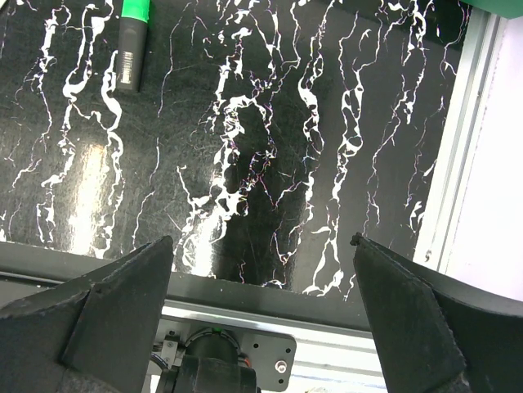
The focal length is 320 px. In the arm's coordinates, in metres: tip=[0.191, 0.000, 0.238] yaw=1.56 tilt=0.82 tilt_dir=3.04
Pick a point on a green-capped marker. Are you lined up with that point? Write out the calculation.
Green-capped marker: at (131, 41)
Spot straight below the gripper: (243, 205)
Error right in the image ~ -0.118 m
Error up in the image ~ 0.179 m
Image right, in the arm's axes = (cos(yaw), sin(yaw)) = (cos(1.56), sin(1.56)) = (0.011, 1.000)
Image up, in the arm's axes = (-sin(yaw), cos(yaw)) = (-1.000, 0.011)
Move = error right * image right + error up * image up = -0.118 * (0.011, 1.000) + 0.179 * (-1.000, 0.011) = (-0.180, -0.116) m
Goal = tip + move = (0.191, 0.000) + (-0.180, -0.116) = (0.011, -0.116) m
Distance to move = sqrt((-0.180)**2 + (-0.116)**2) = 0.214 m
Lined up (within 0.02 m)? 0.214 >= 0.02, so no
